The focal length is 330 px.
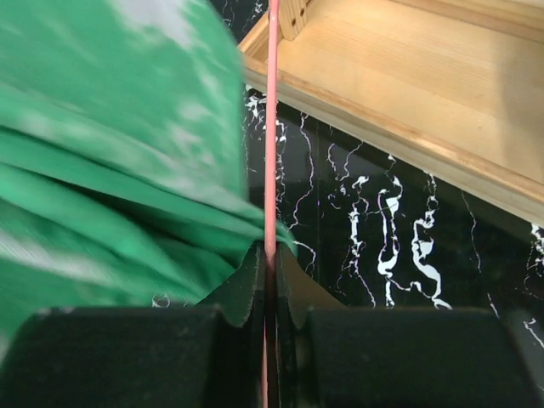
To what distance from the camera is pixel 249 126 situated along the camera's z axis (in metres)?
0.48

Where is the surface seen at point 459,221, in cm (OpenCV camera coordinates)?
(20.8, 1.6, 37.3)

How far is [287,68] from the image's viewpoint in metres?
0.49

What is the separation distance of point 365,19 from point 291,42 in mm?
113

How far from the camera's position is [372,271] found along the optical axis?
14.86 inches

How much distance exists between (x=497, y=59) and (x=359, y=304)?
14.01 inches

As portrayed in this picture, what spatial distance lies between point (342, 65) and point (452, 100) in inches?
6.14

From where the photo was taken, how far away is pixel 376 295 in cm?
36.8

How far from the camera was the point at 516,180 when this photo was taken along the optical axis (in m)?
0.33

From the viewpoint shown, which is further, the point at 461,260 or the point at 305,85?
the point at 305,85

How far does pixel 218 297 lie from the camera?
86 mm

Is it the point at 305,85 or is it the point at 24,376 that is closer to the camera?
the point at 24,376

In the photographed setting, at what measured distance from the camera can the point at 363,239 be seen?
39.2 centimetres

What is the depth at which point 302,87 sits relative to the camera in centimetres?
42.4

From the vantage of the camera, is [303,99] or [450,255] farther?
[303,99]

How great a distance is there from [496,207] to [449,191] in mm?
52

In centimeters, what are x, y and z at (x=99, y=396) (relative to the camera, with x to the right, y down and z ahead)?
(-1.5, 1.7, 2.9)

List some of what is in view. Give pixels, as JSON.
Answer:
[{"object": "green trousers", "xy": [118, 154]}, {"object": "thin pink hanger", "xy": [272, 127]}]
